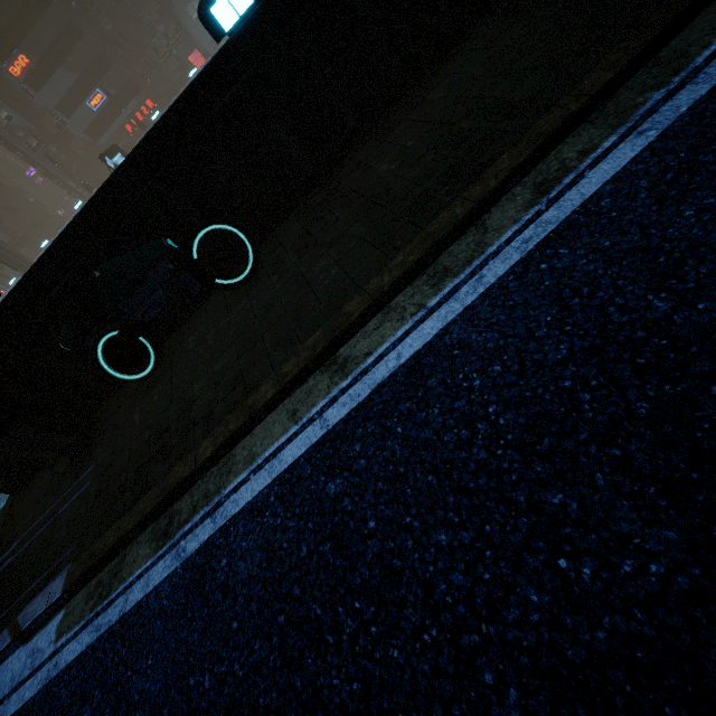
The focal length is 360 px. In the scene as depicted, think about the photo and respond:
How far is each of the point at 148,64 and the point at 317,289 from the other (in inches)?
2245

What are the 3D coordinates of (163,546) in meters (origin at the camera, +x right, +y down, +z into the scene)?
(-1.83, 1.77, 3.37)

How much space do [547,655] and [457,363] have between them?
156 centimetres

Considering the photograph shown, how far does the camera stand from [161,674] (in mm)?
2621

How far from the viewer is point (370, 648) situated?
189 centimetres

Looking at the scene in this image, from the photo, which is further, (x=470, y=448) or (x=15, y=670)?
(x=15, y=670)

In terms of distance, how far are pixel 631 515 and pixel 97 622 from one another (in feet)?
14.6

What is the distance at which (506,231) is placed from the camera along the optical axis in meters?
2.85

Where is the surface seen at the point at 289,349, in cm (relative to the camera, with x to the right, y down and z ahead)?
(-73, -9, 382)

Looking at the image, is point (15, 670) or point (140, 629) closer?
point (140, 629)

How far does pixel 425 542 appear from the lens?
200cm

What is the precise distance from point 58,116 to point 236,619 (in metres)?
60.7

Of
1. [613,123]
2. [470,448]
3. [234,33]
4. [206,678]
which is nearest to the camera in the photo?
[470,448]

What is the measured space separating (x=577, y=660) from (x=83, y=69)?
5817 cm

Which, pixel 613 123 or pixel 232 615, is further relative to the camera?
pixel 613 123

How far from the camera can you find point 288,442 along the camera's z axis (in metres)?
3.09

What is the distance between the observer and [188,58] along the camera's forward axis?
143ft

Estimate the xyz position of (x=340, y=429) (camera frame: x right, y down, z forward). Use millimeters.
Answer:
(-136, 558, 2811)

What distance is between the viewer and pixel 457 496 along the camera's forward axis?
203 centimetres

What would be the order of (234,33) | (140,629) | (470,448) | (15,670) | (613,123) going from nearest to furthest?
(470,448), (613,123), (140,629), (15,670), (234,33)

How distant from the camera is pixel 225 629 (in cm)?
249

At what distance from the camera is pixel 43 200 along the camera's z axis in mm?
65938

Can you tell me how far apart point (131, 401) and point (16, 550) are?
2.72 m
